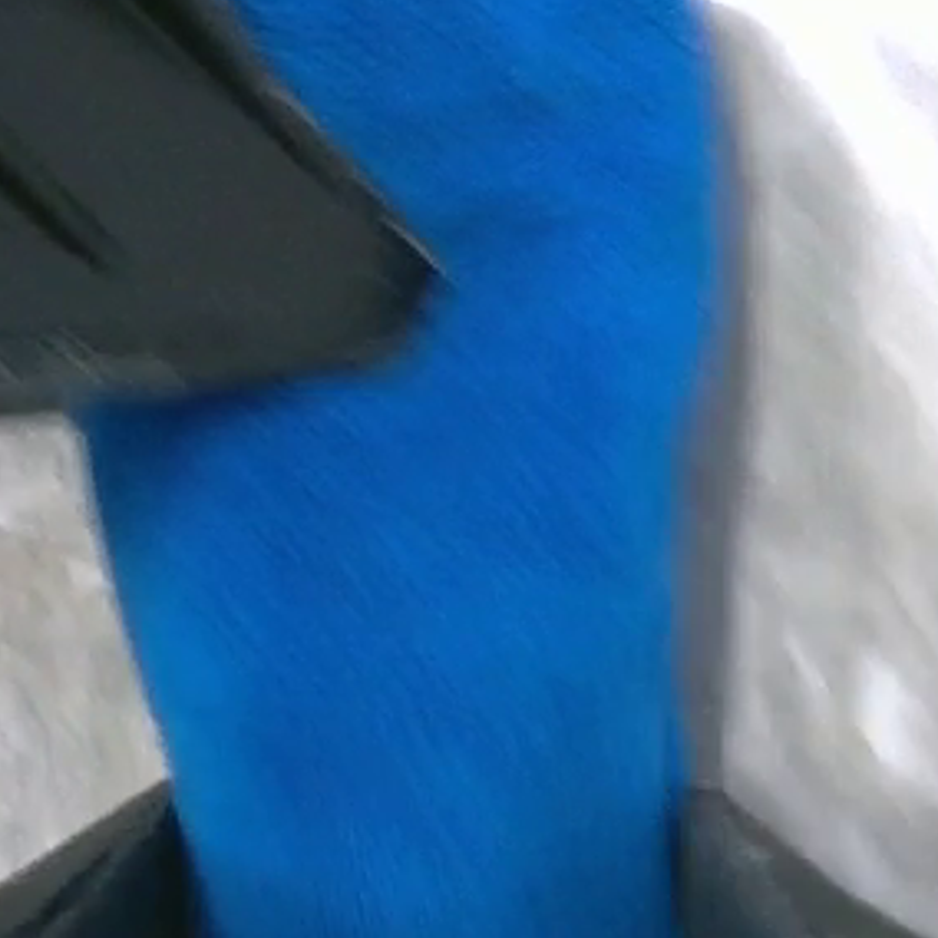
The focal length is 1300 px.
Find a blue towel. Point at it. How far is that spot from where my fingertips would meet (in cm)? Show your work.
Where the fingertips would meet: at (439, 816), depth ≈ 14.9 cm
Blue towel: at (397, 576), depth ≈ 11.9 cm
Ahead = object depth - fingertip depth = 11.9 - 14.9 = -3.0 cm
Right of the fingertips ≈ -0.3 cm
Down from the fingertips ≈ -2.6 cm
Total distance = sqrt(ahead^2 + right^2 + down^2) = sqrt((-3.0)^2 + (-0.3)^2 + (-2.6)^2) = 4.0 cm
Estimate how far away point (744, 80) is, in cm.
14.8
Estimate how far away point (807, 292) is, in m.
0.15
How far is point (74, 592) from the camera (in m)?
0.22
